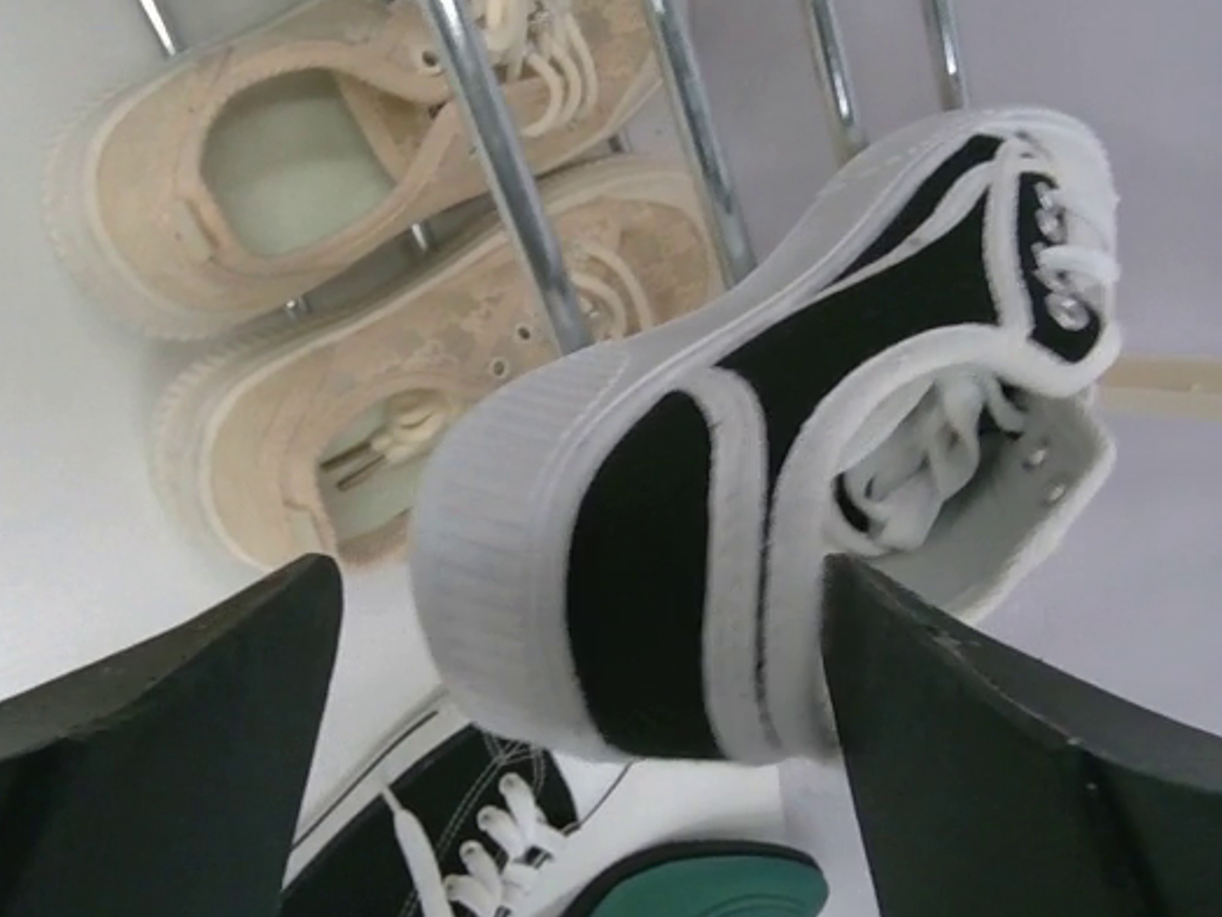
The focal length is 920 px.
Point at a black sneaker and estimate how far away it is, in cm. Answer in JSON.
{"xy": [628, 521], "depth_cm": 15.4}
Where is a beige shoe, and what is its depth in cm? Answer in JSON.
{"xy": [297, 143], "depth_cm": 26.0}
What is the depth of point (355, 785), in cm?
39.1
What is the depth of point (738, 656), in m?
0.144
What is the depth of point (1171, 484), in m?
0.351
